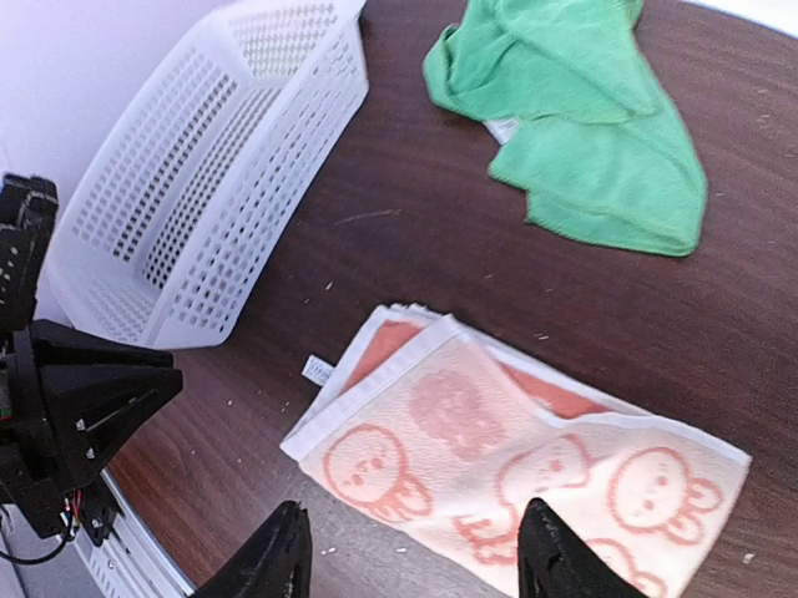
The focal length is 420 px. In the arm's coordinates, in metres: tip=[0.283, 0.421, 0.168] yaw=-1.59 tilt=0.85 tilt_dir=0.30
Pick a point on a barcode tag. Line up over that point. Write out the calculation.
Barcode tag: pixel (317, 370)
Spot straight below the gripper: (491, 487)
Gap right in the picture ≈ -0.126 m
Gap up in the picture ≈ 0.079 m
Picture right, in the arm's axes = (cos(yaw), sin(yaw)) = (cos(-1.59), sin(-1.59)) = (-0.019, -1.000)
Picture up, in the arm's axes = (-sin(yaw), cos(yaw)) = (1.000, -0.019)
Move = gap right · picture right + gap up · picture up = -0.126 · (-0.019, -1.000) + 0.079 · (1.000, -0.019) = (0.081, 0.124) m
Target = tip + move = (0.283, 0.421) + (0.081, 0.124) = (0.364, 0.545) m
Distance to move = √(0.081² + 0.124²) = 0.148 m
Already lined up (within 0.02 m)? 0.148 ≥ 0.02, so no
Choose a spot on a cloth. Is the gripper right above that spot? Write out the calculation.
Cloth: pixel (437, 429)
Spot straight below the gripper: (491, 487)
Gap right in the picture ≈ -0.032 m
Gap up in the picture ≈ 0.032 m
Picture right, in the arm's axes = (cos(yaw), sin(yaw)) = (cos(-1.59), sin(-1.59)) = (-0.019, -1.000)
Picture up, in the arm's axes = (-sin(yaw), cos(yaw)) = (1.000, -0.019)
Move = gap right · picture right + gap up · picture up = -0.032 · (-0.019, -1.000) + 0.032 · (1.000, -0.019) = (0.033, 0.031) m
Target = tip + move = (0.283, 0.421) + (0.033, 0.031) = (0.316, 0.452) m
Distance to move = √(0.033² + 0.031²) = 0.045 m
Lined up (within 0.02 m)? 0.045 ≥ 0.02, so no
